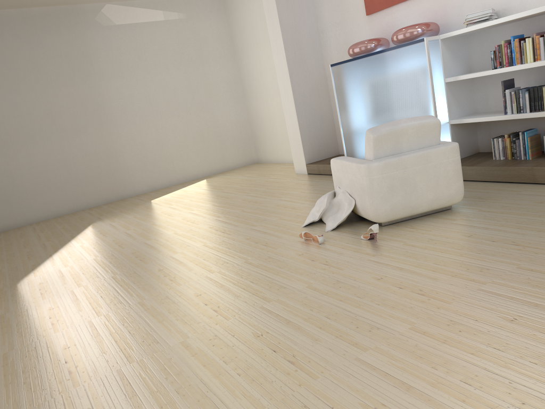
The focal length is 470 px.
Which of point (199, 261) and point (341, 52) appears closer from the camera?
point (199, 261)

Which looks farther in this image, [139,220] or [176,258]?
[139,220]

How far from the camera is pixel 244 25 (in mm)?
9354

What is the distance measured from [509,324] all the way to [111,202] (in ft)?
26.3

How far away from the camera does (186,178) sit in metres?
9.73

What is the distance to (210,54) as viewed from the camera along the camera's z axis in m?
9.78

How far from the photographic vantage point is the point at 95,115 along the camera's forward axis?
874cm

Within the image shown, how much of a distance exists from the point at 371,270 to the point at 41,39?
7.61 meters

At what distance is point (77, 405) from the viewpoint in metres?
2.27

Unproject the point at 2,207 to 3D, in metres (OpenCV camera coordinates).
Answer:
(-4.63, 0.05, 8.09)

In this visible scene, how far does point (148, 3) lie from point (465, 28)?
6403 mm

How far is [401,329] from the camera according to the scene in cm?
236

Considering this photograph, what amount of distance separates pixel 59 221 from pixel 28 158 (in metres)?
1.31

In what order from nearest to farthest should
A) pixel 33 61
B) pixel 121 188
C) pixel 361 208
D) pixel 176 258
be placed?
pixel 361 208, pixel 176 258, pixel 33 61, pixel 121 188

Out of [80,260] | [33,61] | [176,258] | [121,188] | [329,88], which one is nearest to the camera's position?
[176,258]

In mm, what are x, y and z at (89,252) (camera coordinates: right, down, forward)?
(-2068, 539, 5338)

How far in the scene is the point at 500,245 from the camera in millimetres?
3156

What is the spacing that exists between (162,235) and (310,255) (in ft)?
7.56

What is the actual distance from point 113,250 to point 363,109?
3.53 m

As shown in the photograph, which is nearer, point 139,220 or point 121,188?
point 139,220

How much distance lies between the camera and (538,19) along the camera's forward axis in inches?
183

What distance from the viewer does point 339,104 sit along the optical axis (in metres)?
6.51

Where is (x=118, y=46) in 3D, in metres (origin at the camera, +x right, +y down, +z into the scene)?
(-2.89, -2.96, 8.84)
